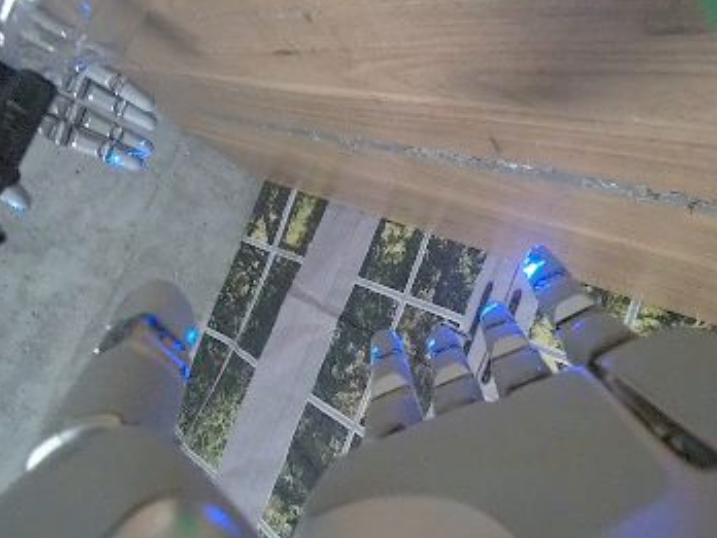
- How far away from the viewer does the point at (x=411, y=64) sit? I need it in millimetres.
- Approximately 297 millimetres.
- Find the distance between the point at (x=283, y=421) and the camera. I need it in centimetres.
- Close to 80.7 centimetres.
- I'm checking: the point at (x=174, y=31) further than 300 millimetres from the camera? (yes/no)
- yes
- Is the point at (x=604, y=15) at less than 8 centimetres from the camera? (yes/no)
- no
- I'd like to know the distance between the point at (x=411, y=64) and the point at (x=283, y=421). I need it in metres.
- Roughly 0.641 metres.
